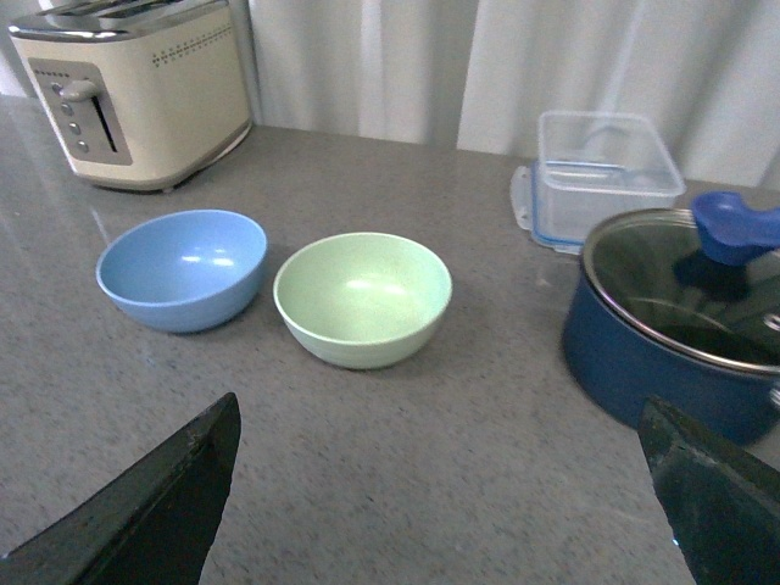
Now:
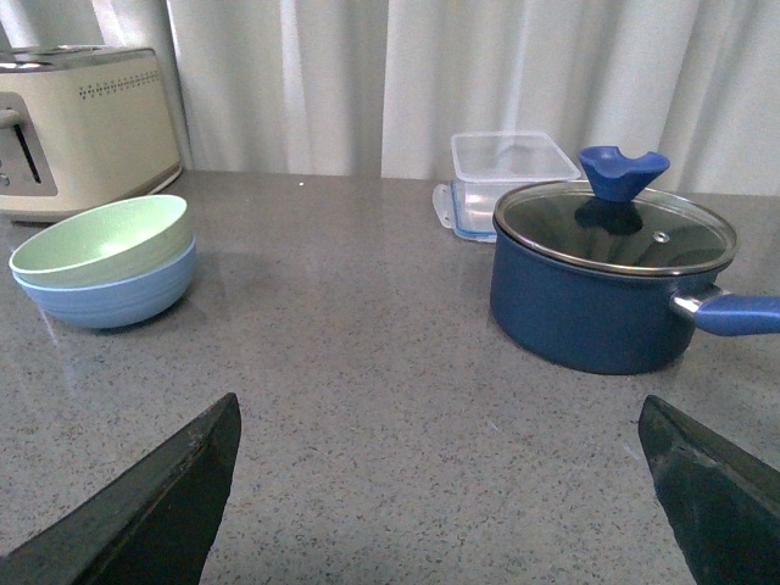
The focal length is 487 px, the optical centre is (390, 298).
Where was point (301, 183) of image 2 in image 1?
[372, 151]
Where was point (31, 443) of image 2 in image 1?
[112, 452]
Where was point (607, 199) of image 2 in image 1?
[716, 260]
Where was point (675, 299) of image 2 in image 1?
[772, 392]
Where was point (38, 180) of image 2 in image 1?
[114, 150]
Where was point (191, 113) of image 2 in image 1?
[263, 67]
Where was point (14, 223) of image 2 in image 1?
[93, 186]
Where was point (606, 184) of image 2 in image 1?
[718, 247]
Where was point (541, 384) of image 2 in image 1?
[606, 449]
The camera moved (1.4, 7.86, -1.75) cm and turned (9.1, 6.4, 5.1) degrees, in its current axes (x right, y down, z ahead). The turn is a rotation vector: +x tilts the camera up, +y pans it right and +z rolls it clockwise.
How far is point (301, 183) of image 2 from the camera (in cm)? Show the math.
Same point in image 1: (372, 151)
Lens distortion: small
Corrected for the turn = (372, 151) rotated by (-9.1, -6.4, -5.1) degrees = (309, 235)
Parallax in y = 235 - 183 = 52 px
Pixels from centre = 235 - 298 = -63 px
Depth = (focal length · move down - pixels from centre · move ahead) / parallax = (487 · 7.86 - (-63) · (-1.75)) / 52 = (3827.82 - 110.25) / 52 = 3717.57 / 52 = 71.5 cm
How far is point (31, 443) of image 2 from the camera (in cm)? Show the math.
Same point in image 1: (112, 452)
Lens distortion: small
Corrected for the turn = (112, 452) rotated by (-9.1, -6.4, -5.1) degrees = (31, 590)
Parallax in y = 590 - 443 = 147 px
Pixels from centre = 590 - 298 = 292 px
Depth = (focal length · move down - pixels from centre · move ahead) / parallax = (487 · 7.86 - 292 · (-1.75)) / 147 = (3827.82 - (-511)) / 147 = 4338.82 / 147 = 29.5 cm
